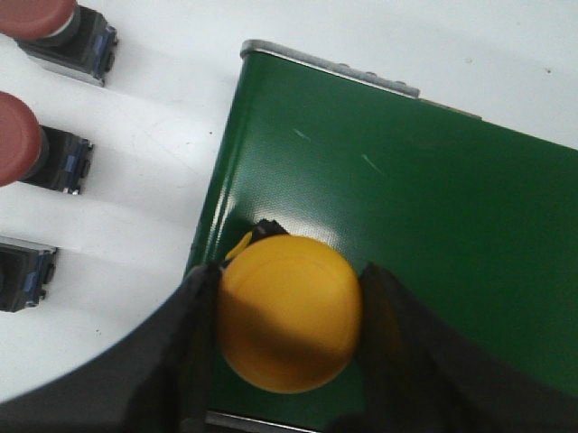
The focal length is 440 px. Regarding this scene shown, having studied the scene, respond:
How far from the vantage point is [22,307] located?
213 millimetres

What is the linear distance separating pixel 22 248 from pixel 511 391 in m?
0.217

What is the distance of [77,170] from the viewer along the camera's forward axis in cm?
23.0

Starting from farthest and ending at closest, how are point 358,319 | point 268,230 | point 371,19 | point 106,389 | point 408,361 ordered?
1. point 371,19
2. point 268,230
3. point 358,319
4. point 408,361
5. point 106,389

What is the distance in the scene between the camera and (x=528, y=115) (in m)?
0.288

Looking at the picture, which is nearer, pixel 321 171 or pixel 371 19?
pixel 321 171

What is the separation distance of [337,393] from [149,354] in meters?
0.134

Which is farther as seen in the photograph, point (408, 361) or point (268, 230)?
point (268, 230)

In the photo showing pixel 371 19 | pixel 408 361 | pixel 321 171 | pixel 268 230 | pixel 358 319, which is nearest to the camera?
pixel 408 361

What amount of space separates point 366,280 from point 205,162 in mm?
157

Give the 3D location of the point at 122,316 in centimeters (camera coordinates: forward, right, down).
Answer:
(24.5, -9.2, 6.6)

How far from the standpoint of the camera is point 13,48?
0.242 m

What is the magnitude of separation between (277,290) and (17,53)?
0.717 feet

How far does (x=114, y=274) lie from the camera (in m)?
0.245

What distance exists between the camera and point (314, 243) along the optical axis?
12.3cm

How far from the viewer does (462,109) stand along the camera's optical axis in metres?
0.281

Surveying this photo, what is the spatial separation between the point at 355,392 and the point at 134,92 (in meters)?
0.194

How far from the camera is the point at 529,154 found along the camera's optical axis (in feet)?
0.681

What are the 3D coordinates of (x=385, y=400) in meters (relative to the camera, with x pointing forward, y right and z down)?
(0.100, 0.021, 0.046)

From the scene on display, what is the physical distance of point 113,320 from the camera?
0.244 metres

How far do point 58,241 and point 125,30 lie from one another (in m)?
0.123

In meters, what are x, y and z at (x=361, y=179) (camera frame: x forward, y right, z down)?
(0.196, 0.032, -0.008)

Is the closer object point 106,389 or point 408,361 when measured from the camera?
point 106,389
